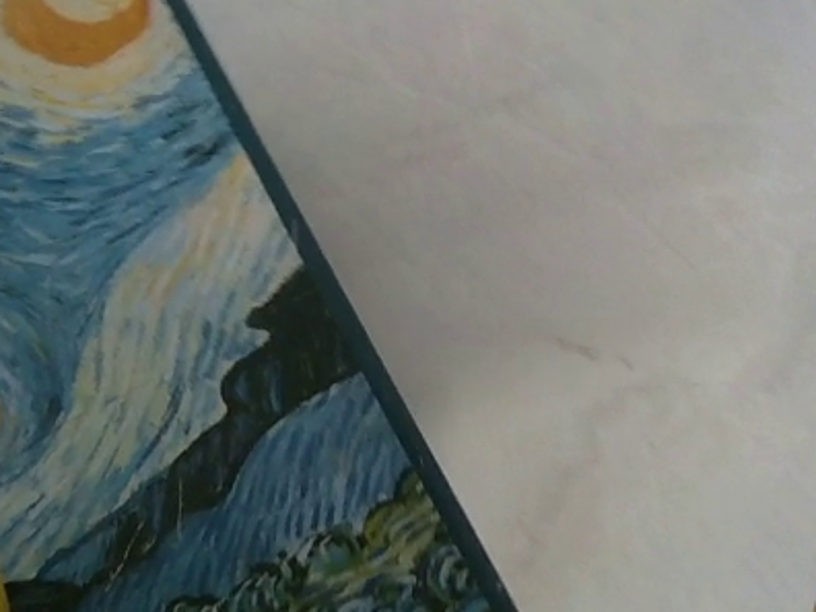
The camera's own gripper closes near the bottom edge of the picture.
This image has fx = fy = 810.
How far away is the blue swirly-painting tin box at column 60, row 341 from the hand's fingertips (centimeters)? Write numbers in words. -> five centimetres
